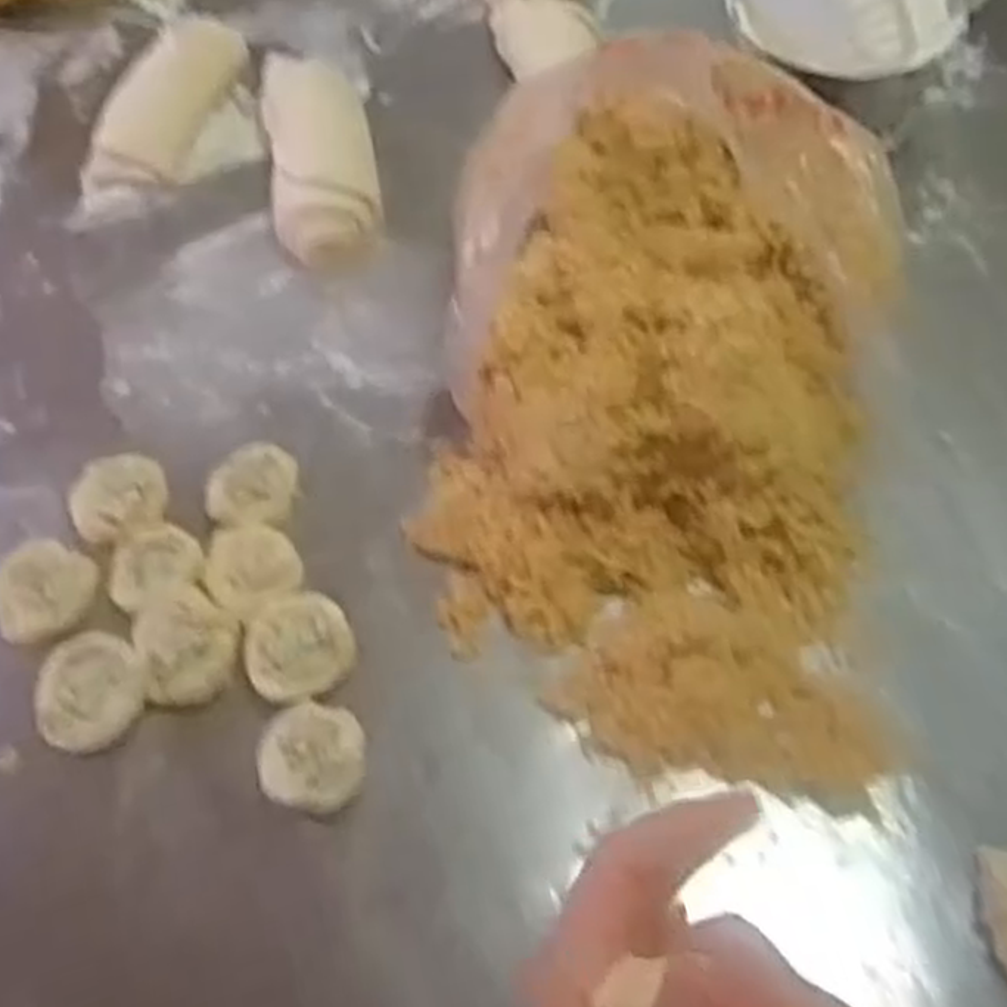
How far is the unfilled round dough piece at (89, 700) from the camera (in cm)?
55.3
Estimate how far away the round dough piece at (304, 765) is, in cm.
53.1
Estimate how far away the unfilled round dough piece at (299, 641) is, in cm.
56.4
